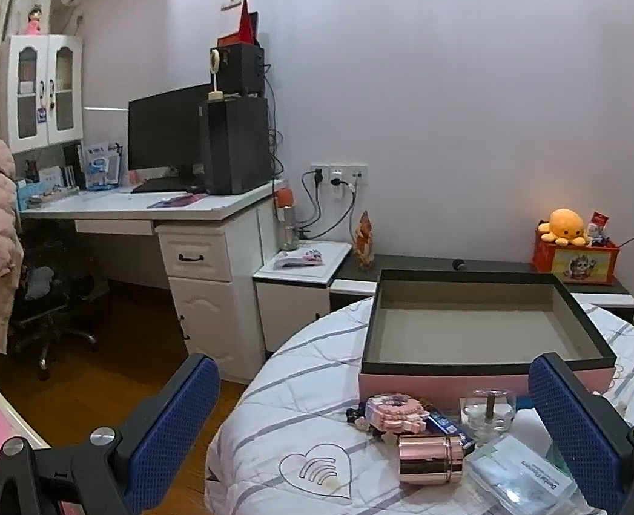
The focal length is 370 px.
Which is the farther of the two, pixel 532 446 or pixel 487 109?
pixel 487 109

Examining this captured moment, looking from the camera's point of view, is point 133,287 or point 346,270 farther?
point 133,287

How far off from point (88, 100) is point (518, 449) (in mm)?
2594

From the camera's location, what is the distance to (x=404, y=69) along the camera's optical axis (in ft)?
4.369

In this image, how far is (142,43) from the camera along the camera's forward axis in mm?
1655

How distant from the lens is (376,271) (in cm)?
145.2

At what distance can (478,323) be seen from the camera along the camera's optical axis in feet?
1.614

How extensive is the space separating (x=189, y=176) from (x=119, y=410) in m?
1.093

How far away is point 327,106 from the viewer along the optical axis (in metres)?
1.484

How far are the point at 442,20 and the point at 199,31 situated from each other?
1147 millimetres

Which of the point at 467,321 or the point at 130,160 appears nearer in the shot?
the point at 467,321

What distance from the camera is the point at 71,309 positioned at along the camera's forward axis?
158.4cm

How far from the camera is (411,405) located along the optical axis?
1.072 ft

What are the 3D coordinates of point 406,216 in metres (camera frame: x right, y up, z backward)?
(0.375, 0.175, -1.543)

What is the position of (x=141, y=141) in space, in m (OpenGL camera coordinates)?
(-0.881, 0.557, -1.641)

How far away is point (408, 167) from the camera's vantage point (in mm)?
1470

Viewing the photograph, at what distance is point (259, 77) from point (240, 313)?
940 mm

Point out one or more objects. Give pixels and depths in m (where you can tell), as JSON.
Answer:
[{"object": "monitor", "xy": [168, 147], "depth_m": 1.594}, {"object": "pink toy", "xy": [395, 410], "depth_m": 0.313}, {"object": "clear plastic case", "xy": [522, 480]}, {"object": "glass jar", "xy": [489, 410]}, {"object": "rose-gold tin", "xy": [432, 459], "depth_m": 0.256}]
